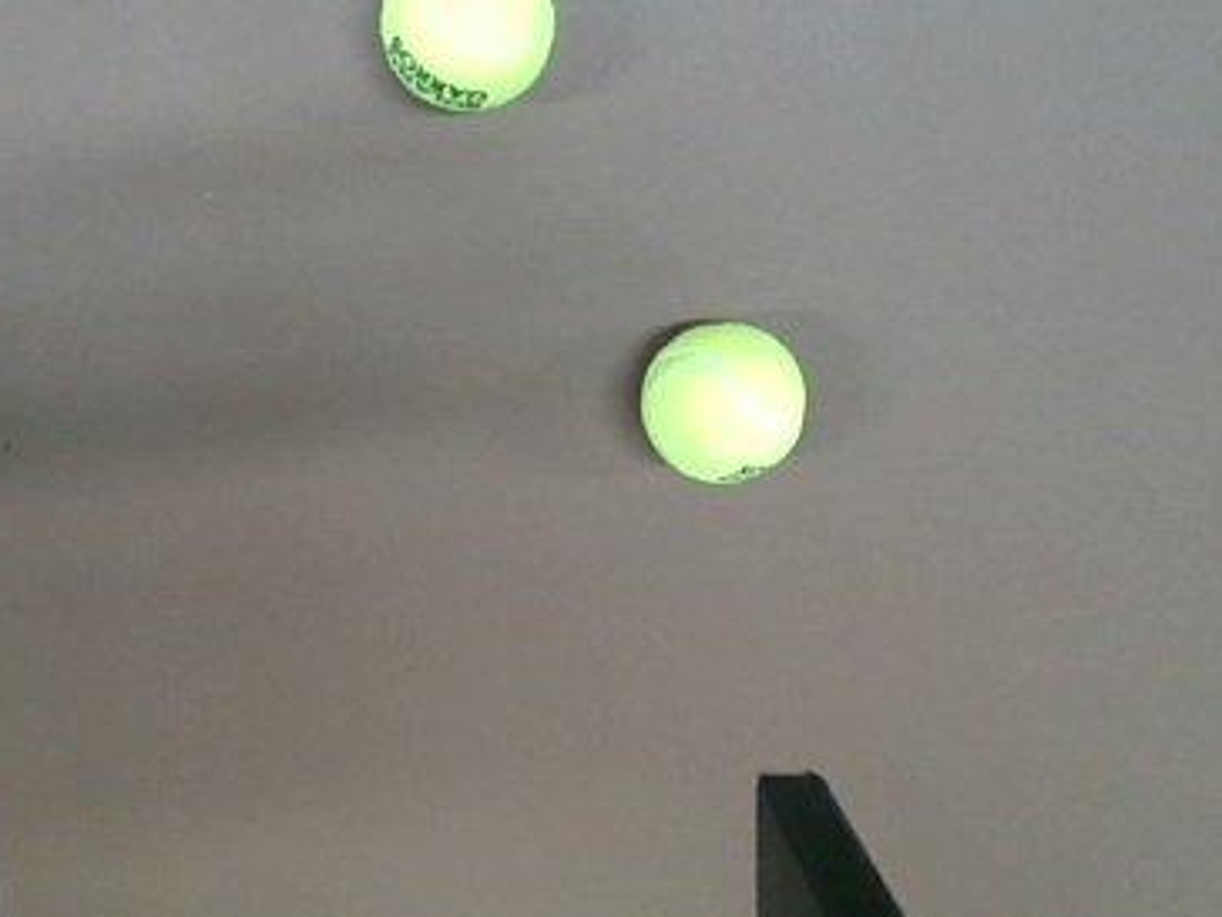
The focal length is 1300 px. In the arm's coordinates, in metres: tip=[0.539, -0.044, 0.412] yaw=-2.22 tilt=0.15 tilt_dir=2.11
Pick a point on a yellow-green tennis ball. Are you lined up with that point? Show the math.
Yellow-green tennis ball: at (464, 18)
Spot straight below the gripper: (480, 220)
Gap right in the image ≈ -0.003 m
Gap up in the image ≈ 0.087 m
Image right, in the arm's axes = (cos(yaw), sin(yaw)) = (cos(-2.22), sin(-2.22)) = (-0.605, -0.797)
Image up, in the arm's axes = (-sin(yaw), cos(yaw)) = (0.797, -0.605)
Move = gap right × image right + gap up × image up = -0.003 × (-0.605, -0.797) + 0.087 × (0.797, -0.605) = (0.071, -0.050) m
Target = tip + move = (0.539, -0.044) + (0.071, -0.050) = (0.610, -0.094) m
Distance to move = √(0.071² + (-0.050)²) = 0.087 m
Lined up (within 0.02 m)? 0.087 ≥ 0.02, so no
